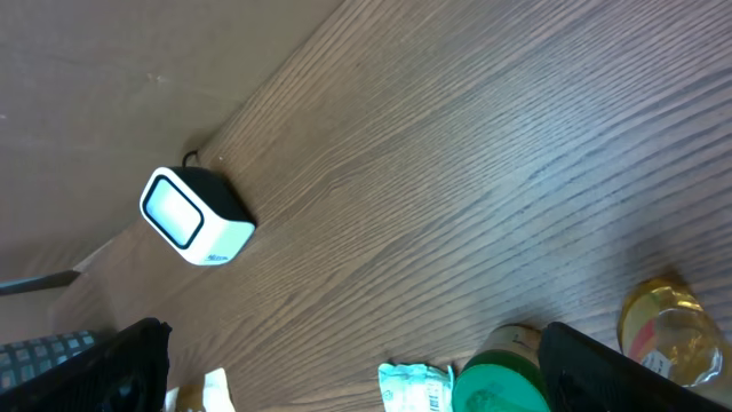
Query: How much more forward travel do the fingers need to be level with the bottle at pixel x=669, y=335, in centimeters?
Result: 8.3
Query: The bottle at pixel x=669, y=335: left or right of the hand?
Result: right
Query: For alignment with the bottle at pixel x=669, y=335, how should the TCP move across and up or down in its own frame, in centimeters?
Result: 16.8 right / 7.8 down
